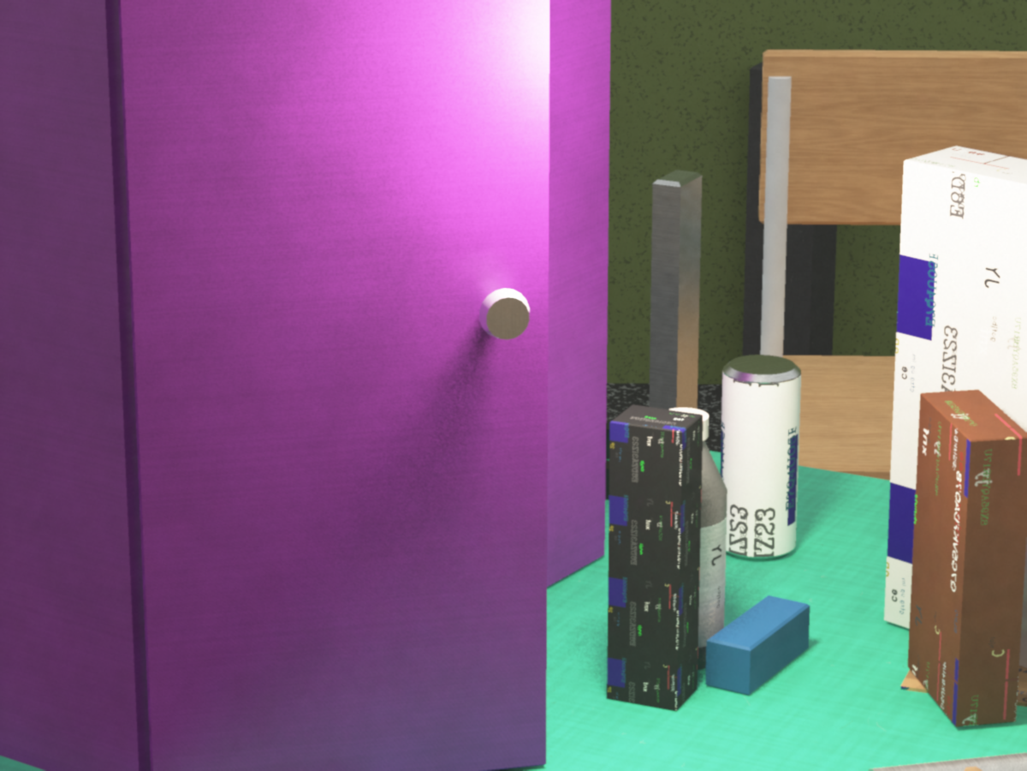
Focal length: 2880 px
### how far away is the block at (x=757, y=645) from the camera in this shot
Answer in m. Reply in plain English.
I'd estimate 1.75 meters.

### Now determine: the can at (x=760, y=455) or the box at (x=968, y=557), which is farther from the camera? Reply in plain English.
The can, it's more distant.

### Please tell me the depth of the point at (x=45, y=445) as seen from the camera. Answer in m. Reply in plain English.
Approximately 1.59 meters.

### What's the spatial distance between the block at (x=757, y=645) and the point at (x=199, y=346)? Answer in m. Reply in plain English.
I'd say 0.42 meters.

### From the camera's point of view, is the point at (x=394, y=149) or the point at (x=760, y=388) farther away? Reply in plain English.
Farther: the point at (x=760, y=388)

